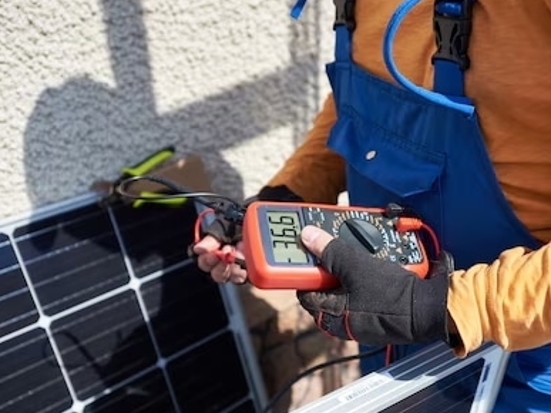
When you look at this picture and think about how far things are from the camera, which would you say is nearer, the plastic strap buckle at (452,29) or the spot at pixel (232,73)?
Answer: plastic strap buckle at (452,29)
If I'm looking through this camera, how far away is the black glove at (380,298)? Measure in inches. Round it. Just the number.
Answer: 31
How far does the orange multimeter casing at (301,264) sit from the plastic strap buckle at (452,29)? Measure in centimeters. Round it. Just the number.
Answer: 25
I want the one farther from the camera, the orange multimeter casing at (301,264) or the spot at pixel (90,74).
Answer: spot at pixel (90,74)
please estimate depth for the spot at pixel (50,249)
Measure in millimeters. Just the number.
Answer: 1081
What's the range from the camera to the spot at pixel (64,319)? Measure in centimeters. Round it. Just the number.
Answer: 110
